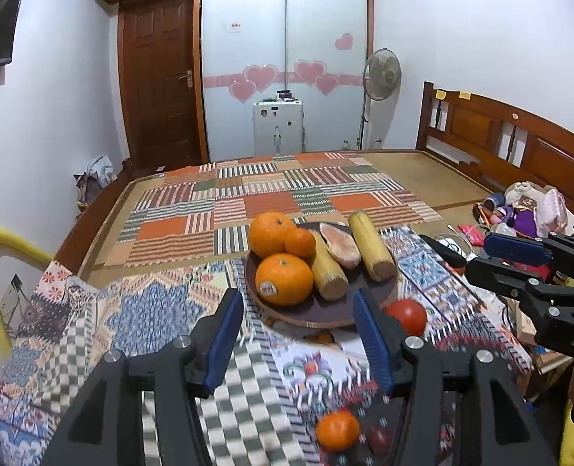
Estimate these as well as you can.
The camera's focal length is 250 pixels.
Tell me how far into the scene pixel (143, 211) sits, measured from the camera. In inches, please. 34.8 inches
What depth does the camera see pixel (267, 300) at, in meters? 0.261 meters
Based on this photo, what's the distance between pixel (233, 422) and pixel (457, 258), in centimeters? 51.5 centimeters
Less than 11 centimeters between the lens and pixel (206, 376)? yes
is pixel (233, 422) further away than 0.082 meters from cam yes
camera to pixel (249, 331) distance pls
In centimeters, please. 26.0 centimeters
